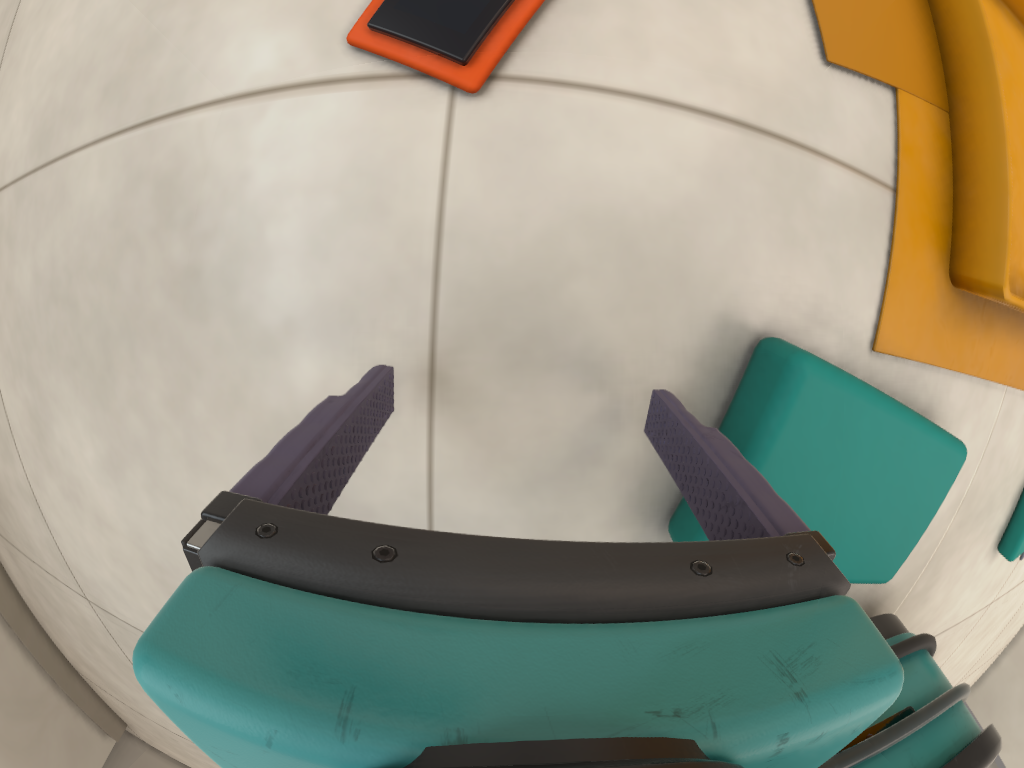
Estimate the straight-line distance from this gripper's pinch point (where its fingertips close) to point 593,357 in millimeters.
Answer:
52

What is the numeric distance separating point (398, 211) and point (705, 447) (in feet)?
0.609

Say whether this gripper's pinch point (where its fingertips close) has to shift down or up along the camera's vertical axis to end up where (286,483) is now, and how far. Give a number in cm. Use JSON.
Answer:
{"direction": "down", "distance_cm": 1.9}

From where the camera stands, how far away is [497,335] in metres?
0.229

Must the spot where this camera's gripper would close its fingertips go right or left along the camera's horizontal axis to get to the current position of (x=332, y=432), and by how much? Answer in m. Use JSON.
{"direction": "left", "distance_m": 0.065}

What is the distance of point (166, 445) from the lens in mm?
258

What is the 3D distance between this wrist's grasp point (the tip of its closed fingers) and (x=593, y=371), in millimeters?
51

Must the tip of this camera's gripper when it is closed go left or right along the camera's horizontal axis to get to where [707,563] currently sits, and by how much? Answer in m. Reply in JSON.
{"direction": "right", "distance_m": 0.032}

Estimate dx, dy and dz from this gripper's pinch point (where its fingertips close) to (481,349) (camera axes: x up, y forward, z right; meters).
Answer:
(0.027, 0.024, -0.022)

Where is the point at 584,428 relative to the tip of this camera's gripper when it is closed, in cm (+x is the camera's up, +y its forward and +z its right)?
(-1.8, 3.9, 3.8)

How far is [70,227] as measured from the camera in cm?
19.5

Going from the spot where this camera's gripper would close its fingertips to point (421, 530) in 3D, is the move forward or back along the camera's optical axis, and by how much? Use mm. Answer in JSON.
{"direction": "back", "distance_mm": 132}

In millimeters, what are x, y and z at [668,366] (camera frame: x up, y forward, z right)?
(10, 234, 91)

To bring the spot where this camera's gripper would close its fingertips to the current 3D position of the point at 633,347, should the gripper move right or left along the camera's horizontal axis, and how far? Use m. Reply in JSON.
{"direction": "right", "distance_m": 0.063}

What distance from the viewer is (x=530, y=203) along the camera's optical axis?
0.673 ft

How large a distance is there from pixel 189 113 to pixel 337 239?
0.152 metres

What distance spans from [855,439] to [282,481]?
28.4cm

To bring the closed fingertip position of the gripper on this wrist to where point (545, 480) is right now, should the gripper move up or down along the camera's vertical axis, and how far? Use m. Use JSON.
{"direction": "down", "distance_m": 0.052}

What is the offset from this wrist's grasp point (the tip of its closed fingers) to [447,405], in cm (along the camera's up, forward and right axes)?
(-0.5, 3.5, -4.3)

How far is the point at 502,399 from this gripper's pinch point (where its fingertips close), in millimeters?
35
